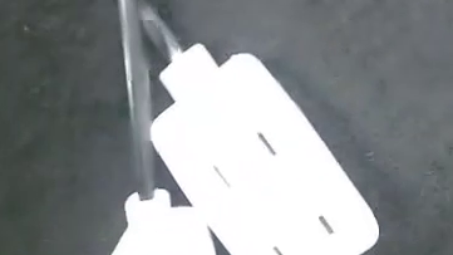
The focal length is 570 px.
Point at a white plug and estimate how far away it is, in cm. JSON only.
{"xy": [239, 146], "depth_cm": 13.4}
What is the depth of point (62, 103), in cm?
13.5
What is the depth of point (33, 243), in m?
0.149
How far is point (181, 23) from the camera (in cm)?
12.8
